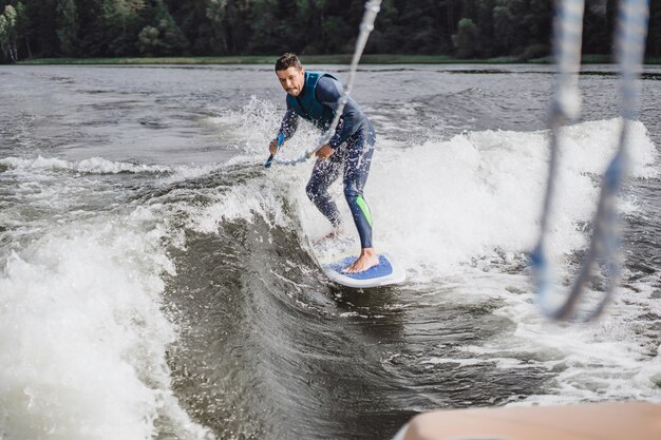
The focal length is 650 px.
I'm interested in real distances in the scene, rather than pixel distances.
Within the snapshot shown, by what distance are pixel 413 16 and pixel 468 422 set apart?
81.7 metres

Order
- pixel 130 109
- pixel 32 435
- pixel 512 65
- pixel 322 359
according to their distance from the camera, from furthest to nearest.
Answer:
1. pixel 512 65
2. pixel 130 109
3. pixel 322 359
4. pixel 32 435

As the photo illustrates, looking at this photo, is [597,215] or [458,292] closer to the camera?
[597,215]

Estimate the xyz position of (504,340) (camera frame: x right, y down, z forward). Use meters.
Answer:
(1.30, 0.90, 4.87)

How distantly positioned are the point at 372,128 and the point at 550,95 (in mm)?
22639

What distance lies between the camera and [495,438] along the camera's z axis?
1850mm

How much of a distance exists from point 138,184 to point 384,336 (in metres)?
5.75

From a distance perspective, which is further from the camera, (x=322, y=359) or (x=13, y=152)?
(x=13, y=152)

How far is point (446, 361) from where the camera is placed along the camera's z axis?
4539mm

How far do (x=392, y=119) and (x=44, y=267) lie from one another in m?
15.4

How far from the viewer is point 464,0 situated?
72.5m

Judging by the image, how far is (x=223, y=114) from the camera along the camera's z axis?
67.8 feet

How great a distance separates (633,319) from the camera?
521cm

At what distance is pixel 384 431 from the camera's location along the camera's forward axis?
3621mm

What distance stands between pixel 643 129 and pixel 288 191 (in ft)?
35.3

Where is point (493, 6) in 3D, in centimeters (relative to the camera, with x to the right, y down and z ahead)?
(1617, -2114, 6456)

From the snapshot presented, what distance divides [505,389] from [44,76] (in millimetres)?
45404

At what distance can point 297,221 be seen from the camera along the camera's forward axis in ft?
25.3

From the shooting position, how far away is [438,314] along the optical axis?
5441 mm

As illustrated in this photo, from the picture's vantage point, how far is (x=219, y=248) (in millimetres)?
6031

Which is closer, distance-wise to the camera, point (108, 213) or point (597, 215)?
point (597, 215)

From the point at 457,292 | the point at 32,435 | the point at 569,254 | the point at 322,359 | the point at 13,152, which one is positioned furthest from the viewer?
the point at 13,152

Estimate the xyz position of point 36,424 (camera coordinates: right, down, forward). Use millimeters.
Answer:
(-1439, 1002, 3188)
